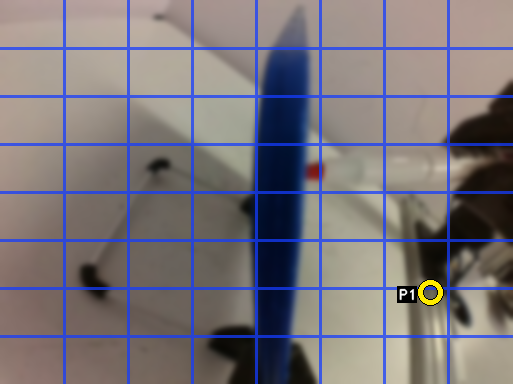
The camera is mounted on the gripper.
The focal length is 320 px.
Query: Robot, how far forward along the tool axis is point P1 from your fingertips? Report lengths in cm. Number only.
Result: 27.9
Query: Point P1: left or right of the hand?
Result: right
